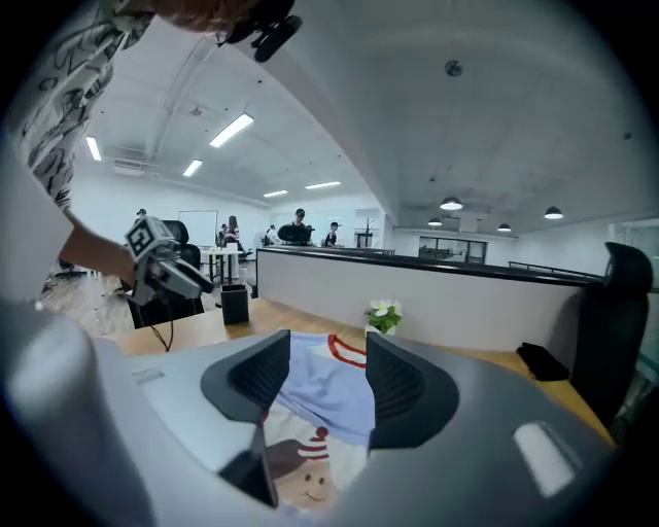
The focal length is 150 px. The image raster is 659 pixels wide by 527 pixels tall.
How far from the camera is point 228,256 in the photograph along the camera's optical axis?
310.5 centimetres

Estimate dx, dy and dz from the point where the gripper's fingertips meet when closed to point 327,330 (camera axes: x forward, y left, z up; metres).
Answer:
(0.389, -0.002, -0.194)

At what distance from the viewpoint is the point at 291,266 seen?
2.128 ft

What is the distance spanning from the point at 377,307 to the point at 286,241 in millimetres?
1035

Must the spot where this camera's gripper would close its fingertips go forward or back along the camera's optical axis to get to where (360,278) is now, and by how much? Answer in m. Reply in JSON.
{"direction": "forward", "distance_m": 0.406}

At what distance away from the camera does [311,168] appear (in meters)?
4.84

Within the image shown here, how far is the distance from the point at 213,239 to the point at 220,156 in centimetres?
270.1

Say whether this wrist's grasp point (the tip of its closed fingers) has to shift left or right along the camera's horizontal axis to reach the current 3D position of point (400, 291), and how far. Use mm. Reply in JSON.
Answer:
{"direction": "right", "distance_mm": 227}

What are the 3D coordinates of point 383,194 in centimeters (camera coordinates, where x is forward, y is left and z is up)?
(297.8, -111.3, 130.8)

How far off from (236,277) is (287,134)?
3823 mm

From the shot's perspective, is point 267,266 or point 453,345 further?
point 267,266

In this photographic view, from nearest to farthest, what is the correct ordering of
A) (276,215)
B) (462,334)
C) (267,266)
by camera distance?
1. (462,334)
2. (267,266)
3. (276,215)

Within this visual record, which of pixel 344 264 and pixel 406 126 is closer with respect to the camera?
pixel 344 264

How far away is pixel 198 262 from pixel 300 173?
5.36 metres

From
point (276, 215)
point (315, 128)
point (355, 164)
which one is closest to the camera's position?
point (355, 164)

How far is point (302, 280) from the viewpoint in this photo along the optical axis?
0.63 metres

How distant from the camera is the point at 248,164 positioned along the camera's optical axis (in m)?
4.36

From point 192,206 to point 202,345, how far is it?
5944 mm

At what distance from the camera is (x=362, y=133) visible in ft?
5.03

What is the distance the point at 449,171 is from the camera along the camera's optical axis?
3.46 meters

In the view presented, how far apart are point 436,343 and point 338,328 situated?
0.33m

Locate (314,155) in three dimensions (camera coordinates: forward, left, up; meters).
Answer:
(4.103, 0.433, 2.993)

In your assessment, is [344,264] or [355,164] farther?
[355,164]

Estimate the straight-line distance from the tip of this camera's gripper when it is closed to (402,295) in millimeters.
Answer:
424

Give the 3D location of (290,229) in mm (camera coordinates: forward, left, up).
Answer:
(1230, 311, 232)

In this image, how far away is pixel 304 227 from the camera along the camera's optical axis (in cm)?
127.9

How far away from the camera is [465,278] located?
362 mm
